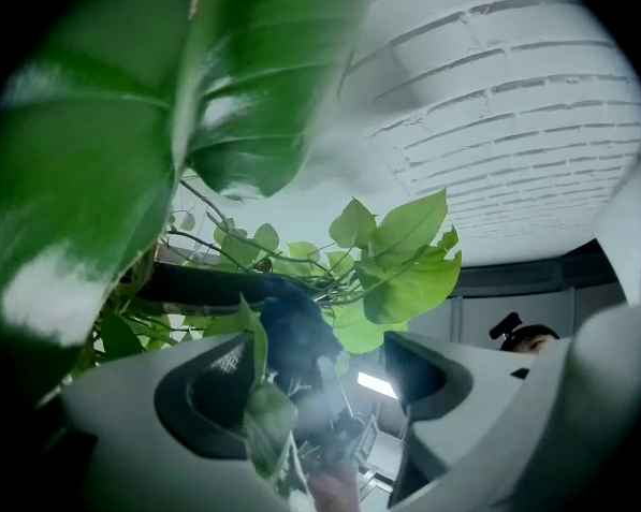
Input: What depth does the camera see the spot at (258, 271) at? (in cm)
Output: Roughly 36.8 centimeters
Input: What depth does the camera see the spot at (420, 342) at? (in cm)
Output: Roughly 6.5 centimeters
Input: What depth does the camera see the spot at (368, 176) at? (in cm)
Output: Roughly 40.8 centimeters
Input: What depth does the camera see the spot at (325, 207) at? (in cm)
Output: Roughly 60.0 centimeters
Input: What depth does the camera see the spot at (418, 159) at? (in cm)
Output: Roughly 31.9 centimeters
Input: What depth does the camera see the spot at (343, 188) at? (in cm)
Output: Roughly 47.3 centimeters
